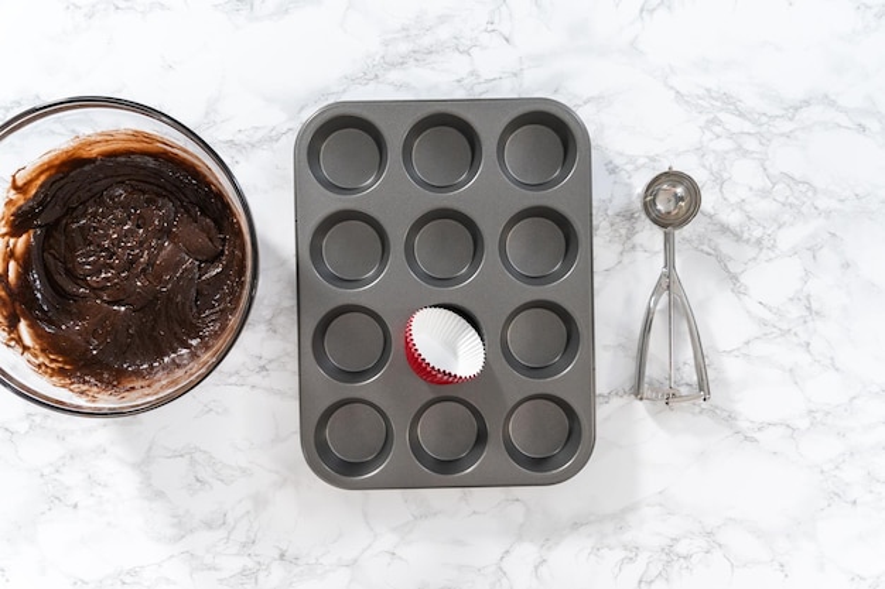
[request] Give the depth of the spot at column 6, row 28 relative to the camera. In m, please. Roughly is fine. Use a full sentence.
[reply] From the lens, the spot at column 6, row 28 is about 1.11 meters away.
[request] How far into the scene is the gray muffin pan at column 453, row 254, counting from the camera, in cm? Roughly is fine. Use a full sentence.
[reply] The camera sees the gray muffin pan at column 453, row 254 at a depth of 109 centimeters.
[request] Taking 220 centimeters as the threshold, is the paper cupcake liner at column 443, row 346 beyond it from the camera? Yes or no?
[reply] no
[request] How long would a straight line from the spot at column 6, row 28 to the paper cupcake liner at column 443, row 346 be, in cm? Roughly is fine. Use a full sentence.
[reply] The distance from the spot at column 6, row 28 to the paper cupcake liner at column 443, row 346 is 49 centimeters.
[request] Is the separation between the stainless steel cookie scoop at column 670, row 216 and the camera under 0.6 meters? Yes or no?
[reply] no
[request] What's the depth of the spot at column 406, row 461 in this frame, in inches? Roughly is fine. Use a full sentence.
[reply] The camera sees the spot at column 406, row 461 at a depth of 43 inches.
